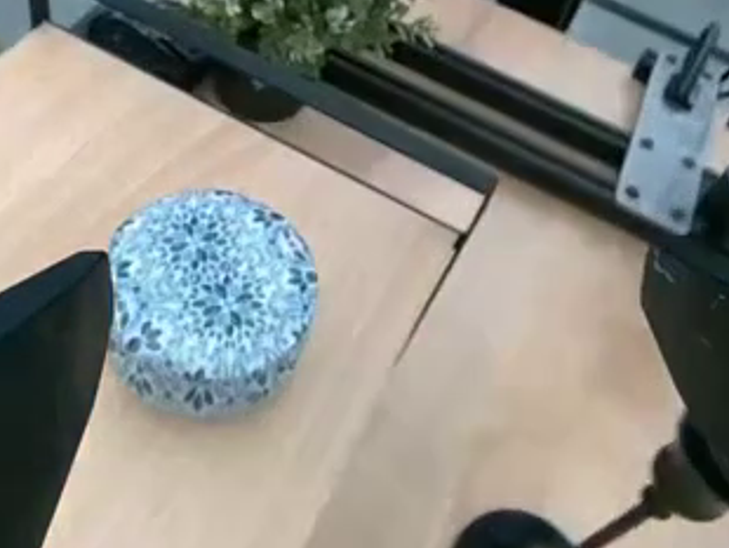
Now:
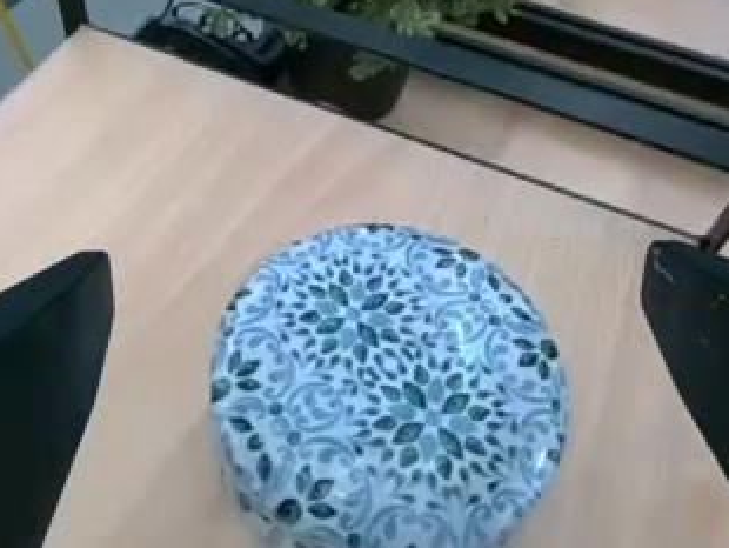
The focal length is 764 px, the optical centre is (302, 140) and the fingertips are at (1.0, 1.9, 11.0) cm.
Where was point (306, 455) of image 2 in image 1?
[149, 315]
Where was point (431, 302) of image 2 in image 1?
[244, 240]
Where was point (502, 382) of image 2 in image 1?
[275, 290]
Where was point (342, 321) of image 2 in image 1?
[186, 245]
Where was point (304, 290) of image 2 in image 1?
[167, 224]
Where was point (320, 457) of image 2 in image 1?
[158, 317]
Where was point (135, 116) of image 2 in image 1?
[74, 98]
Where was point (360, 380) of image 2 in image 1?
[190, 279]
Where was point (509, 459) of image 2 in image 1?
[268, 331]
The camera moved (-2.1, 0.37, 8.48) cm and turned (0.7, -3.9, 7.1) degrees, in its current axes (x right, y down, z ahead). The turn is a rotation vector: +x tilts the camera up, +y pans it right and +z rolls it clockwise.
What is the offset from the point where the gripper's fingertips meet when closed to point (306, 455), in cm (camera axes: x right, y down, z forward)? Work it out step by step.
In image 1: (149, 315)
Lens distortion: small
With the camera's turn undone = (149, 315) rotated by (-0.7, 3.9, -7.1) degrees = (225, 337)
Shift in y = 337 − 455 = -118 px
Pixels from centre = 337 − 140 = 197 px
Depth = (focal length × move down − pixels from centre × move ahead) / shift = (764 × 0.37 − 197 × 8.48) / (-118) = (282.68 − 1670.56) / (-118) = -1387.88 / (-118) = 11.8 cm
Right of the camera = (x − centre x) × depth / focal length = (306 − 302) × 11.8 / 764 = 0.1 cm
Down from the camera = (y − centre y) × depth / focal length = (455 − 140) × 11.8 / 764 = 4.9 cm
From the fingertips = (right, down, depth) − fingertips = (0.1, 4.9, 11.8) − (1.0, 1.9, 11.0) = (-0.9, 3.0, 0.8) cm
Would the fingertips close on that exact spot? no
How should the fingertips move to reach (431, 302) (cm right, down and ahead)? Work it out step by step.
In image 1: (244, 240)
Lens distortion: small
With the camera's turn undone = (244, 240) rotated by (-0.7, 3.9, -7.1) degrees = (309, 252)
Shift in x = 309 − 431 = -122 px
Pixels from centre = 309 − 302 = 7 px
Depth = (focal length × move right − pixels from centre × move ahead) / shift = (764 × (-2.1) − 7 × 8.48) / (-122) = (-1604.4 − 59.36) / (-122) = -1663.76 / (-122) = 13.6 cm
Right of the camera = (x − centre x) × depth / focal length = (431 − 302) × 13.6 / 764 = 2.3 cm
Down from the camera = (y − centre y) × depth / focal length = (302 − 140) × 13.6 / 764 = 2.9 cm
From the fingertips = (right, down, depth) − fingertips = (2.3, 2.9, 13.6) − (1.0, 1.9, 11.0) = (1.3, 1.0, 2.6) cm
Would the fingertips close on that exact spot? no
